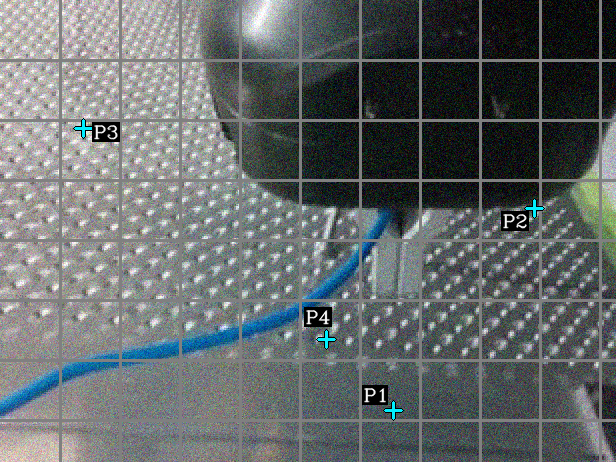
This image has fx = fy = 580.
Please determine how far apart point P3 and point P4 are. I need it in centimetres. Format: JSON {"value_cm": 27.5}
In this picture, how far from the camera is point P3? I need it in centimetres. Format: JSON {"value_cm": 49.4}
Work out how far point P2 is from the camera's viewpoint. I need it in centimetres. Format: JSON {"value_cm": 53.2}
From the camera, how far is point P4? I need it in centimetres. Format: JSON {"value_cm": 36.9}
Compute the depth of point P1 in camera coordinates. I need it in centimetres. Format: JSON {"value_cm": 33.7}
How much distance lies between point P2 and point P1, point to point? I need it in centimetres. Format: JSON {"value_cm": 28.2}
